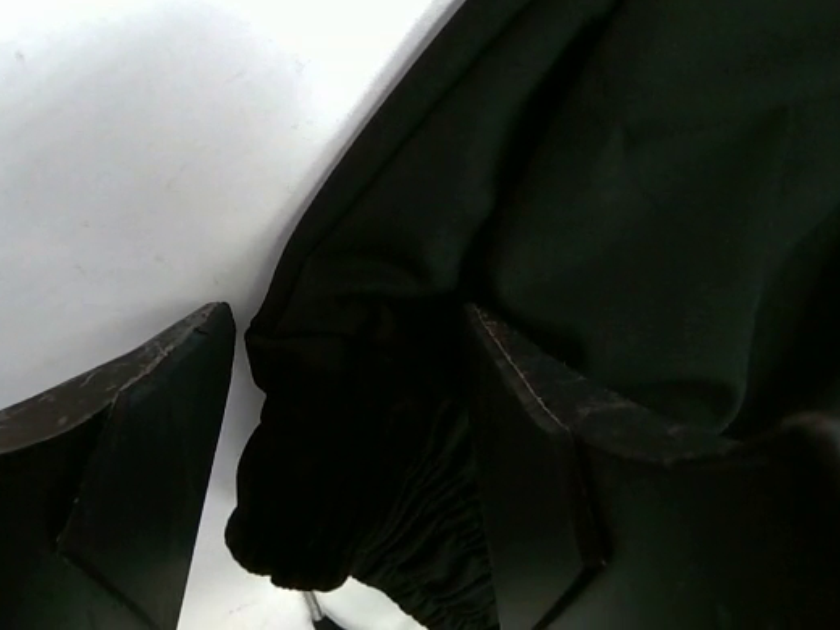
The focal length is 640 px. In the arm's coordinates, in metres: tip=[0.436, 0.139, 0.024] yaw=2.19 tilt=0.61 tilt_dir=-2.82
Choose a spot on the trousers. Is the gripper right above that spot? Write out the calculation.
Trousers: at (638, 146)
Where the gripper would land: (344, 319)
Error right in the picture ≈ 0.066 m
Error up in the picture ≈ 0.040 m
Picture right, in the arm's axes = (cos(yaw), sin(yaw)) = (cos(2.19), sin(2.19)) = (-0.580, 0.814)
Picture up, in the arm's axes = (-sin(yaw), cos(yaw)) = (-0.814, -0.580)
Move = error right × picture right + error up × picture up = 0.066 × (-0.580, 0.814) + 0.040 × (-0.814, -0.580) = (-0.071, 0.031) m
Goal = tip + move = (0.436, 0.139) + (-0.071, 0.031) = (0.365, 0.170) m
Length of the move = √((-0.071)² + 0.031²) = 0.077 m
Lined up (within 0.02 m)? 0.077 ≥ 0.02, so no
